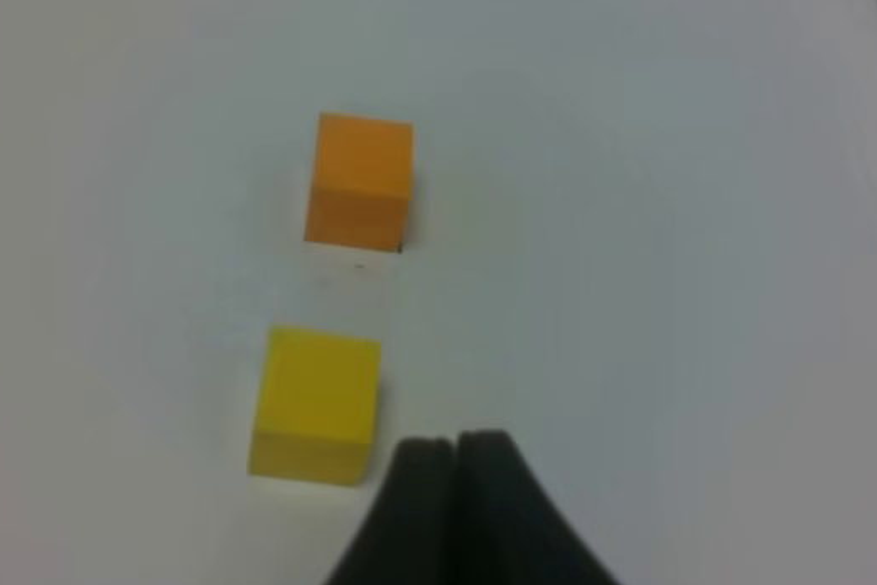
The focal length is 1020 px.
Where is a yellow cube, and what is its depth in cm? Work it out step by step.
Position in the image: (319, 380)
Opposite edges: (306, 480), (327, 334)
Apparent size = √((327 - 306)² + (480 - 334)²) = 148 px
Physical size ≈ 5.3 cm
Depth = focal length × physical size / apparent size = 1020 × 5.3 / 148 = 36.5 cm
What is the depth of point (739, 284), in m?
0.48
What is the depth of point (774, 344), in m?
0.46
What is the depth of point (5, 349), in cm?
38.6
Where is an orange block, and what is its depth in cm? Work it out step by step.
Position in the image: (361, 184)
Opposite edges: (354, 247), (370, 118)
Apparent size = √((370 - 354)² + (247 - 118)²) = 130 px
Physical size ≈ 5.6 cm
Depth = focal length × physical size / apparent size = 1020 × 5.6 / 130 = 43.9 cm
